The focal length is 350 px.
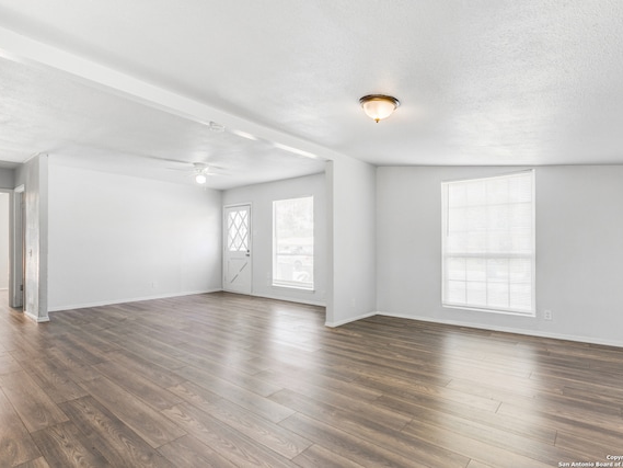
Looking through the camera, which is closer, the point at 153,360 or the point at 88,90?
the point at 88,90

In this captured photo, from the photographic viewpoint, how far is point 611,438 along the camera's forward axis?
88.7 inches

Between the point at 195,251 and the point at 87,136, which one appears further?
the point at 195,251

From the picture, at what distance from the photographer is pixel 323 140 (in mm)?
4482

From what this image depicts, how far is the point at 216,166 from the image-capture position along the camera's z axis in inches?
239

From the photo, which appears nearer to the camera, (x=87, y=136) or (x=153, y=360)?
(x=153, y=360)

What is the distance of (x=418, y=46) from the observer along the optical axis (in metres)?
2.16

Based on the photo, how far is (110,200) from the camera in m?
6.86

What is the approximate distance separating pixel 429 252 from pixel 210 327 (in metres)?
3.48

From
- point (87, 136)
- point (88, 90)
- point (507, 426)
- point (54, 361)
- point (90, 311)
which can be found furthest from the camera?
point (90, 311)

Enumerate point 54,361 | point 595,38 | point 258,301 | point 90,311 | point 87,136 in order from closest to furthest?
1. point 595,38
2. point 54,361
3. point 87,136
4. point 90,311
5. point 258,301

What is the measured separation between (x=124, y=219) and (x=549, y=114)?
7090mm

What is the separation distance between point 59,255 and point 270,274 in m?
3.94

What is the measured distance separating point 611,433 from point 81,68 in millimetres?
4333

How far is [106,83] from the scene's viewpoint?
104 inches

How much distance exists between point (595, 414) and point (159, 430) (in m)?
3.00

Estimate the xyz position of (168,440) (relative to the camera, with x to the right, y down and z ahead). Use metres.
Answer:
(-0.88, 1.27, 2.16)

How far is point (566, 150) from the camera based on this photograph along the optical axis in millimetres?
3953

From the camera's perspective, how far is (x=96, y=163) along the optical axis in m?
5.96

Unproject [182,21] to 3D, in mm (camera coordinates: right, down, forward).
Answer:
(-748, -1228, 2034)

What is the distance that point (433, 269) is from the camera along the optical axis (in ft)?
18.1

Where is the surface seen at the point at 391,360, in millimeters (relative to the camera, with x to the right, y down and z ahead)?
(823, 1301, 3689)

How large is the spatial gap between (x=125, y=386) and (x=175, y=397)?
0.54m
